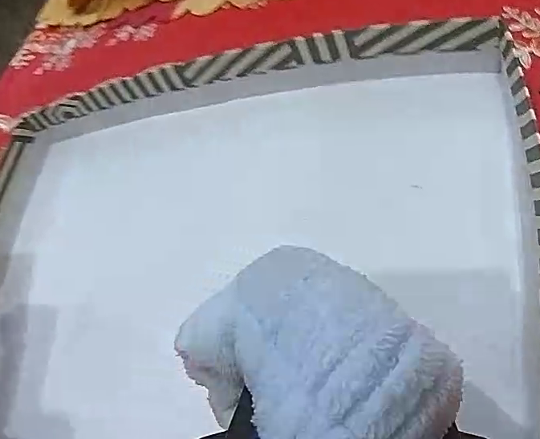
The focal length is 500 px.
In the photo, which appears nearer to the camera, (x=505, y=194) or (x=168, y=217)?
(x=505, y=194)

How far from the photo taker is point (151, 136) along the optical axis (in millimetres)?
311

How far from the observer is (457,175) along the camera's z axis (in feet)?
0.703

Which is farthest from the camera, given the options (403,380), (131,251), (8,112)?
(8,112)

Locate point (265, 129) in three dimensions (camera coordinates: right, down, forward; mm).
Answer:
(-3, -50, 273)

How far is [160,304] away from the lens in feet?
0.795

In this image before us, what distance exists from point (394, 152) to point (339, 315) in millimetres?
145

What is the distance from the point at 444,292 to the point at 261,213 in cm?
9.8

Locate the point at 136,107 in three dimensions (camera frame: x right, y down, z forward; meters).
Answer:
(-0.089, -0.075, 0.316)

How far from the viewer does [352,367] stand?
0.096 metres

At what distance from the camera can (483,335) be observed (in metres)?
0.175

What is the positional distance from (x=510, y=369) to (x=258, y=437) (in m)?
0.114

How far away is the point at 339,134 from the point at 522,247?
11.0 cm

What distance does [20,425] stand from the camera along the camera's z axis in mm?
243

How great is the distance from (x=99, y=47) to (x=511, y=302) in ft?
1.336

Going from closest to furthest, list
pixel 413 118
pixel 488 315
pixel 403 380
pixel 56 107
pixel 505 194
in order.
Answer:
1. pixel 403 380
2. pixel 488 315
3. pixel 505 194
4. pixel 413 118
5. pixel 56 107

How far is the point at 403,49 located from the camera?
0.240m

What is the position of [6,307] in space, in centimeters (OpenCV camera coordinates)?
(-17.8, 5.4, 29.4)

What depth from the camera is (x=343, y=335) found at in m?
0.103

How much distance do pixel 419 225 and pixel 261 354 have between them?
4.84 inches

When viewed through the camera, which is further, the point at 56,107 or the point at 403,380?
the point at 56,107

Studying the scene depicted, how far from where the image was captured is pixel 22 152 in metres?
0.336

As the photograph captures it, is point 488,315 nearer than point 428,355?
No
